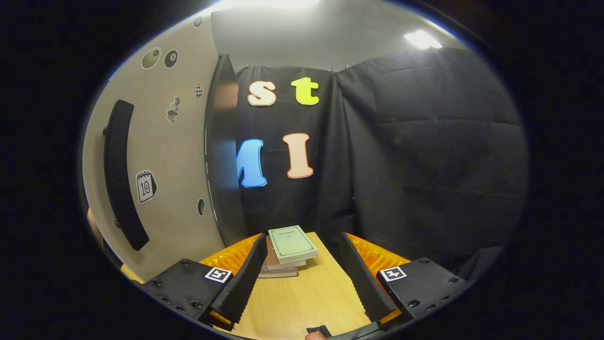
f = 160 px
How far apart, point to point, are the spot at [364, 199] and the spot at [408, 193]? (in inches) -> About 9.7in.
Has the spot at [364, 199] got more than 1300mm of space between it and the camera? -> No
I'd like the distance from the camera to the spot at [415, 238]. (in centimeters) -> Somewhere near 50.1cm.
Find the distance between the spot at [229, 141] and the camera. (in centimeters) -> 49.4cm, roughly.
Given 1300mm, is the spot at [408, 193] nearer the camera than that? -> Yes
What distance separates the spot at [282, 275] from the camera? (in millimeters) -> It's roughly 466mm from the lens.
